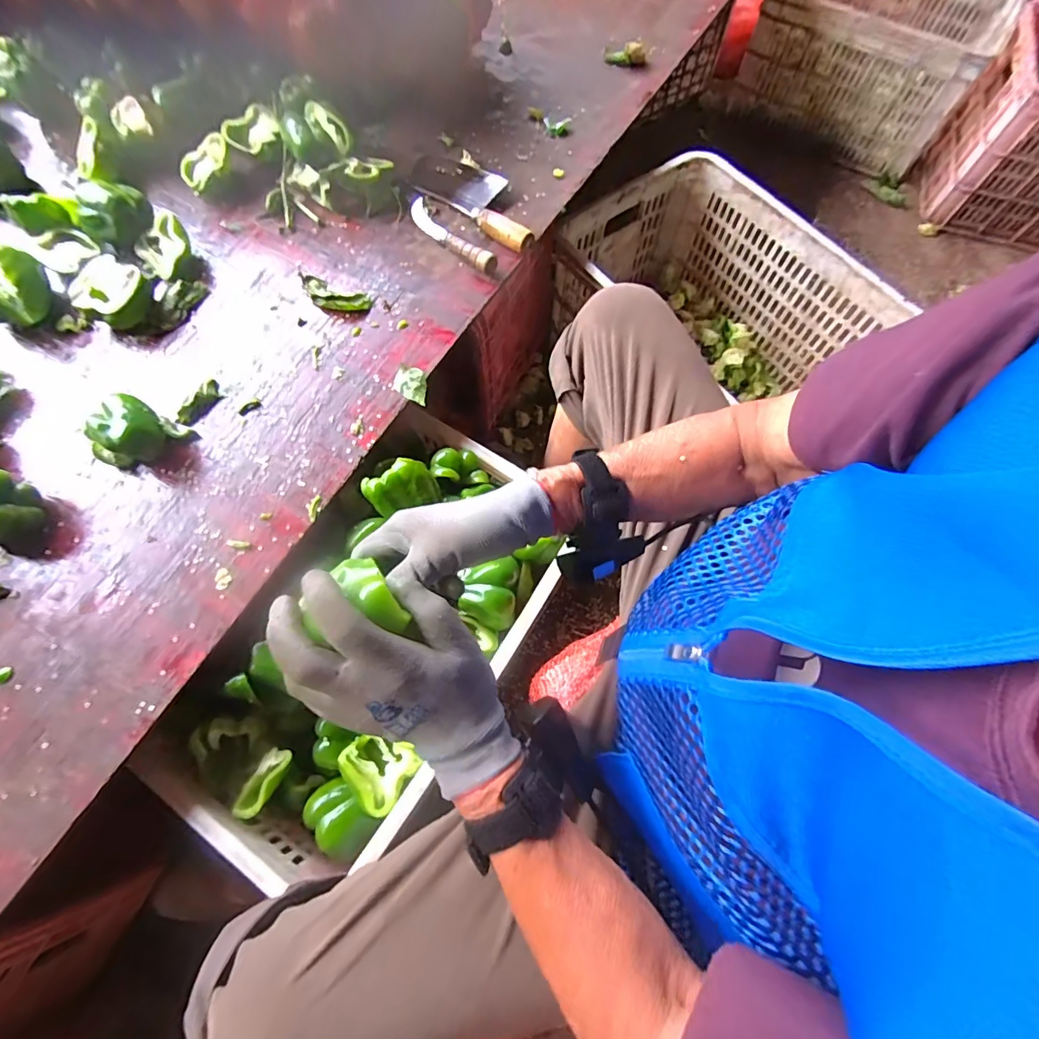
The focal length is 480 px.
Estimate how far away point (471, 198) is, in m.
0.66
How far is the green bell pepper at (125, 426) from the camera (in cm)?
53.0
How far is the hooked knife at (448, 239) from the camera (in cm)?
65.6
